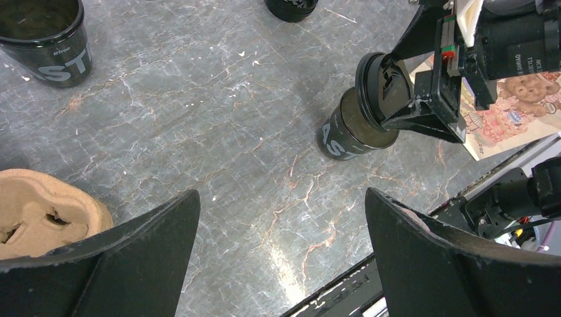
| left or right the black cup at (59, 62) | Left |
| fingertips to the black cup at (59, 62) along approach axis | 181 mm |
